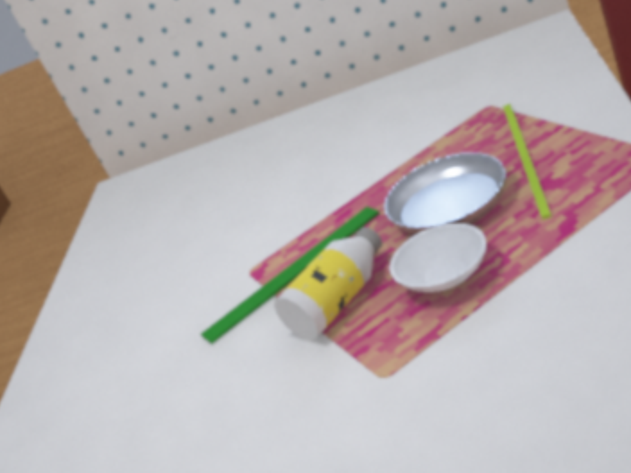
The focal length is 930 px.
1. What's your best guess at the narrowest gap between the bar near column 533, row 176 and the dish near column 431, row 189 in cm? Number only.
2.5
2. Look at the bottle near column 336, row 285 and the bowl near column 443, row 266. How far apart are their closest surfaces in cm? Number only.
2.6
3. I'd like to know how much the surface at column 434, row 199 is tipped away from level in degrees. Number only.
0
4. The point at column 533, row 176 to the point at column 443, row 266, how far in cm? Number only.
16.3
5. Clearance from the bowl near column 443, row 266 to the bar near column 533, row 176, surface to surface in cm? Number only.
7.3
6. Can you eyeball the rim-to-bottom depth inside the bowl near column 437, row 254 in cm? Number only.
2.6
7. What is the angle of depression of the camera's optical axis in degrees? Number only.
30
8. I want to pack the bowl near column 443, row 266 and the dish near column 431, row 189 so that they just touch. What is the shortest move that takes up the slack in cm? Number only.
1.0
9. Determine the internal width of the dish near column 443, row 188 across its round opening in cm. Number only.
13.9
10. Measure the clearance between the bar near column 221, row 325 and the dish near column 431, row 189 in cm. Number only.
2.4
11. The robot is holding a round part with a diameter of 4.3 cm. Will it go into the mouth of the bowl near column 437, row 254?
yes
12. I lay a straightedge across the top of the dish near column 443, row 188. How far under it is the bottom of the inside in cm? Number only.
2.0
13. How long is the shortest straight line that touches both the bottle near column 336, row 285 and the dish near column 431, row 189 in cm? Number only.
3.1
